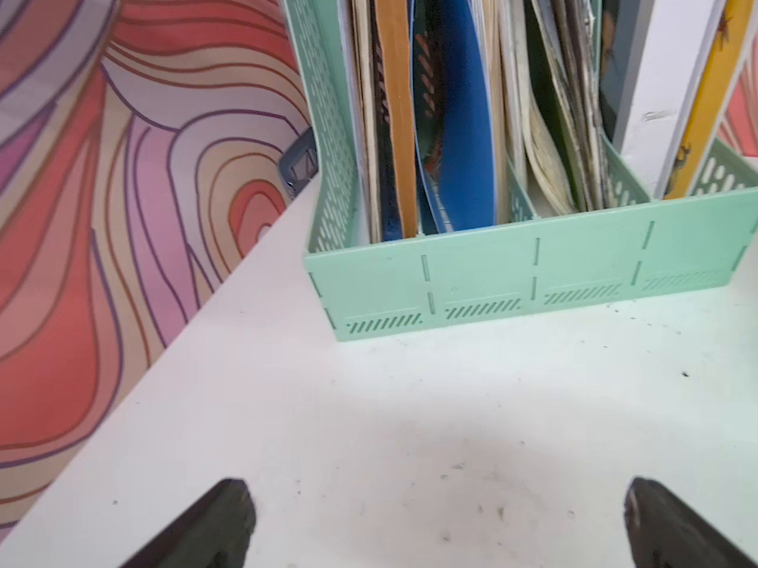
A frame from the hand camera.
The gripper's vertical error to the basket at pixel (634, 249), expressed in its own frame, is 26 millimetres down.
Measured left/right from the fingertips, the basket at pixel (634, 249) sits 145 millimetres to the right.
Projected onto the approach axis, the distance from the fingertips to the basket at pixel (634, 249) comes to 204 millimetres.
